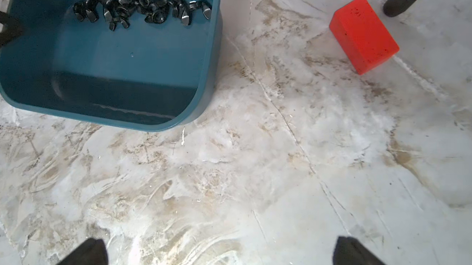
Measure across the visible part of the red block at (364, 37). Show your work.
True size: about 5.8 cm
Edges: (344, 6), (381, 64)
Size in the image = sqrt((381 - 344)^2 + (64 - 6)^2) = 69 px
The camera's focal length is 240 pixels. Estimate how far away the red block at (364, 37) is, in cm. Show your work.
Distance = focal length * true size / size in the image = 240 * 5.8 / 69 = 20.2 cm
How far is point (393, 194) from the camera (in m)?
0.22
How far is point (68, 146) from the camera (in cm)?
30.3
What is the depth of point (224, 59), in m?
0.27
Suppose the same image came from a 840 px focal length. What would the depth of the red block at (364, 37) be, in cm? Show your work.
Distance = focal length * true size / size in the image = 840 * 5.8 / 69 = 70.6 cm
